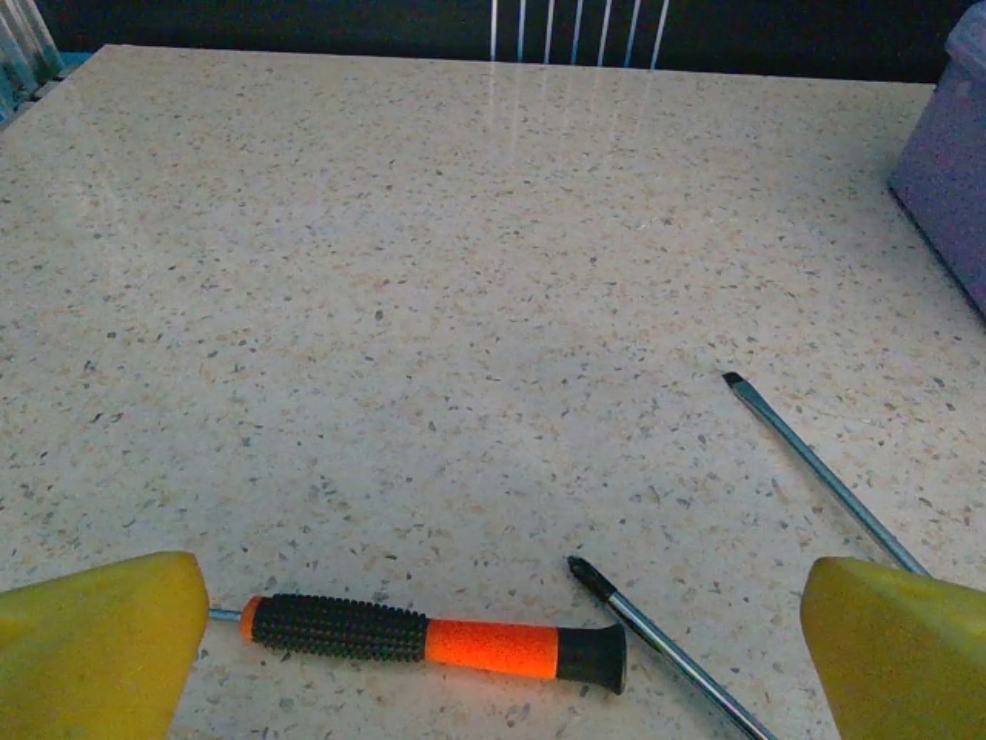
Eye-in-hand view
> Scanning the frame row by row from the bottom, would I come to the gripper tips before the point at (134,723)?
no
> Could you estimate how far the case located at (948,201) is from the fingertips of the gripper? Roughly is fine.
approx. 0.29 meters
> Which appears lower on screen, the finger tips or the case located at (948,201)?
the finger tips
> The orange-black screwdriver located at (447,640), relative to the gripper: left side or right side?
left
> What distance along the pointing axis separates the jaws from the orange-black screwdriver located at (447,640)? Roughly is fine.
approx. 0.03 meters
